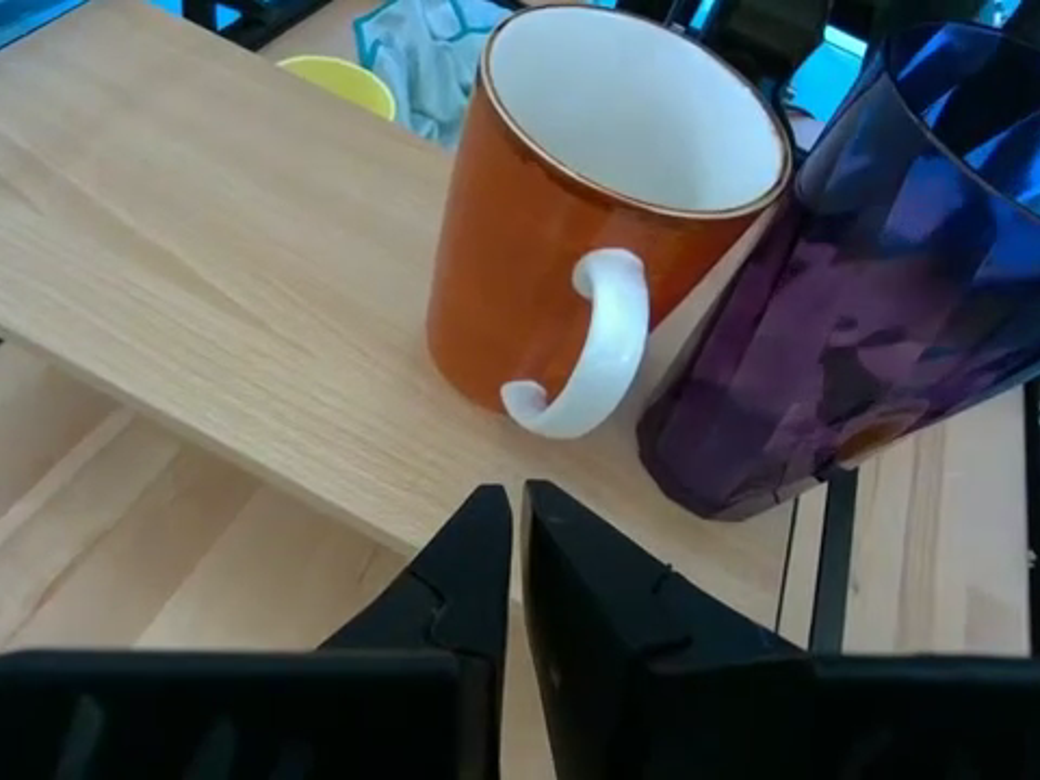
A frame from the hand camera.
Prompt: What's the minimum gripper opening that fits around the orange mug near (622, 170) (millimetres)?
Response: 79

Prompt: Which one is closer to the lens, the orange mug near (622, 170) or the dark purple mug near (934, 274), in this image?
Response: dark purple mug

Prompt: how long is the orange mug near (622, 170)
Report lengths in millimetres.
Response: 138

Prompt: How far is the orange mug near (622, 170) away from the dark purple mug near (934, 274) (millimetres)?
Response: 99

